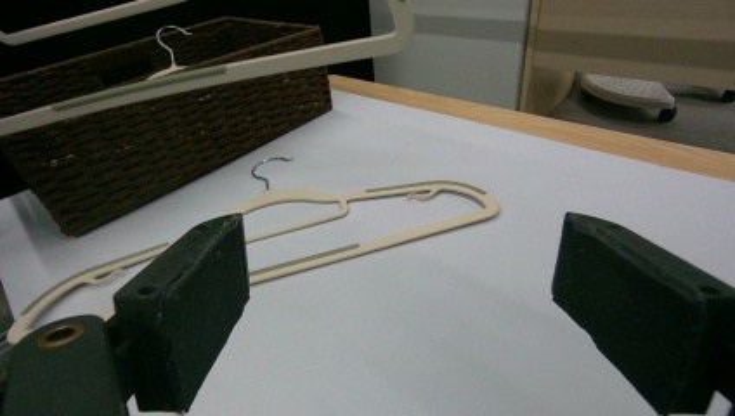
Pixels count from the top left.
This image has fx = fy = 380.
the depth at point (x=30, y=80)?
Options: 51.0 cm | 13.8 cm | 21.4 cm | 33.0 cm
51.0 cm
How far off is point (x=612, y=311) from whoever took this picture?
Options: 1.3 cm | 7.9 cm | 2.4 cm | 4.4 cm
7.9 cm
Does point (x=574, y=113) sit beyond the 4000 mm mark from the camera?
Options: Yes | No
No
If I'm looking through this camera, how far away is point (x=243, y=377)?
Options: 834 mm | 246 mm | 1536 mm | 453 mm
246 mm
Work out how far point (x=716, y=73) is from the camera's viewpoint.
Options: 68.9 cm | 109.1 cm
109.1 cm
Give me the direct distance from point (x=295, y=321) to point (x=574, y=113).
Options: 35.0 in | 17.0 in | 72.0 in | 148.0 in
72.0 in
